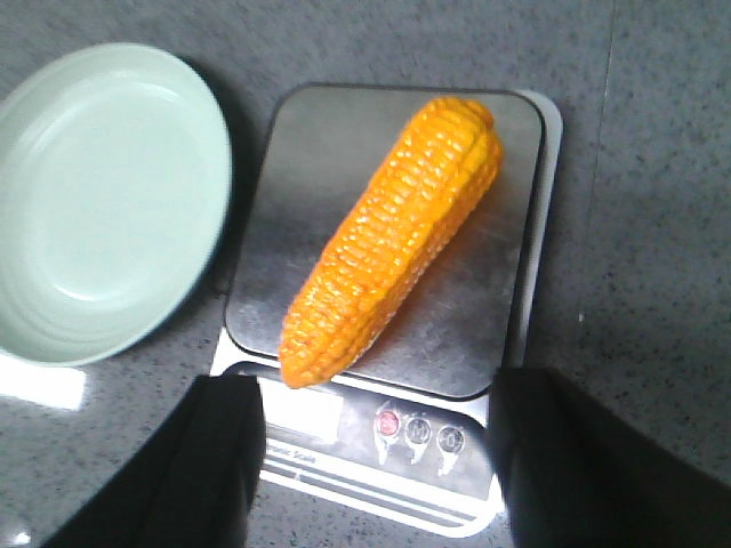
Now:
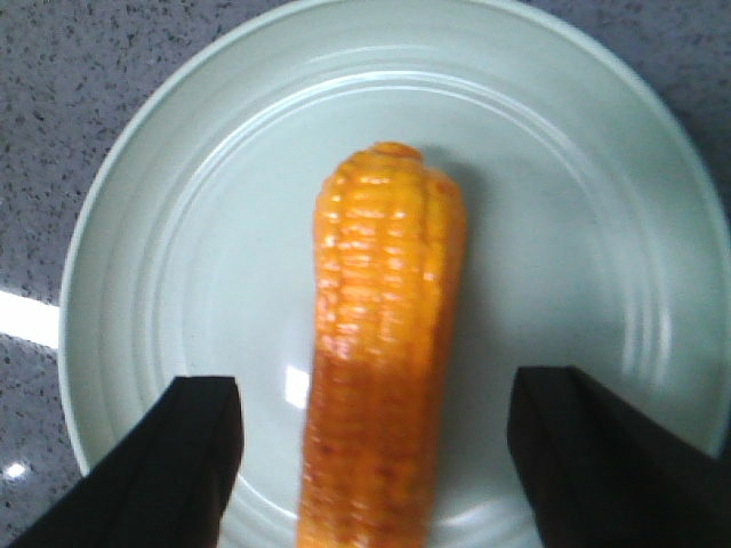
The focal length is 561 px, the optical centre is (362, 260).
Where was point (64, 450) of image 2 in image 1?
out of view
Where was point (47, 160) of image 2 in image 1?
out of view
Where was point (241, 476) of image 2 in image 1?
[50, 295]
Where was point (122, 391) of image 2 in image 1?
out of view
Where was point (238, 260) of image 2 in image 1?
[54, 187]
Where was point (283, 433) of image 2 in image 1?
[72, 270]
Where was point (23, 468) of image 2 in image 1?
out of view
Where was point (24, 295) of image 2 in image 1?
out of view
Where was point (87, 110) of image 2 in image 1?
out of view
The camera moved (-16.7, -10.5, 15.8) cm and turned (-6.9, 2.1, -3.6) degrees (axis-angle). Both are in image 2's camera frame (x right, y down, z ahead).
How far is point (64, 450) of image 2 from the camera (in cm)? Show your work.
In image 1: out of view, so can't triangulate
Estimated depth ≈ 21.3 cm
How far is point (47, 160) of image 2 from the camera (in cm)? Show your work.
In image 1: out of view, so can't triangulate
Estimated depth ≈ 23.0 cm
